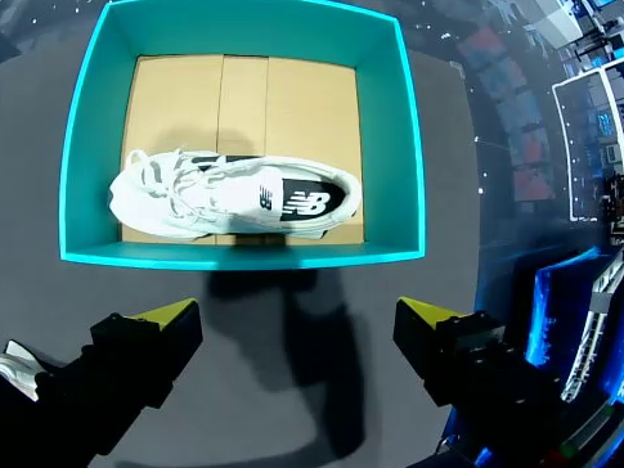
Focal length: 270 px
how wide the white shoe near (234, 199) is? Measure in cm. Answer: 7.7cm, roughly.
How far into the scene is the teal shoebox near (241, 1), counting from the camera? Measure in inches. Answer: The teal shoebox near (241, 1) sits about 9.8in away.
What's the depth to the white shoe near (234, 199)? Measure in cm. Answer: The depth is 26.7cm.
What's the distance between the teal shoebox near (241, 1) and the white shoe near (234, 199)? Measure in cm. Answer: Somewhere around 23.3cm.
